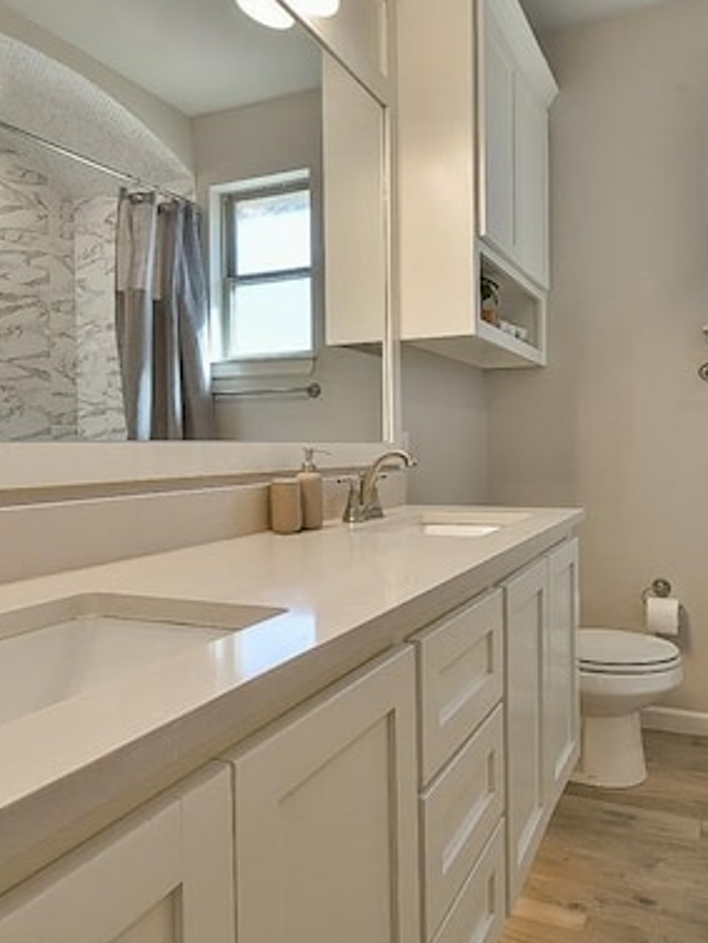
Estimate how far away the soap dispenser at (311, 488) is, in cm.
151.3
